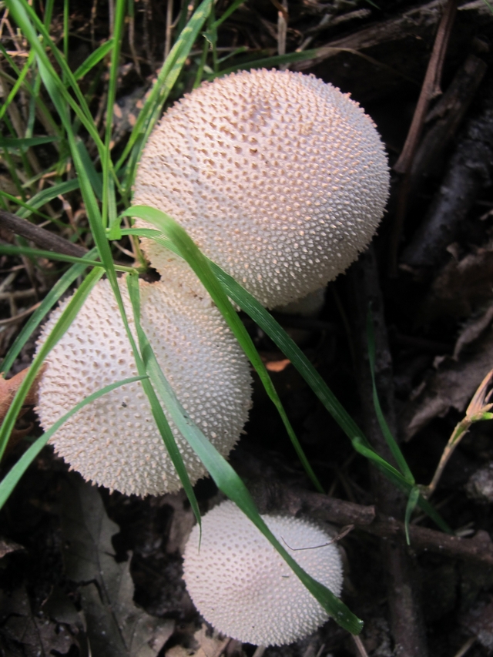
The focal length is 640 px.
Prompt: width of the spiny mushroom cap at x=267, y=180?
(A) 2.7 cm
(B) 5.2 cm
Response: B

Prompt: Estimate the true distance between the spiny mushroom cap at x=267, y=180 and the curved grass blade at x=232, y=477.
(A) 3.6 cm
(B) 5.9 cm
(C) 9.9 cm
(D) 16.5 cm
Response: B

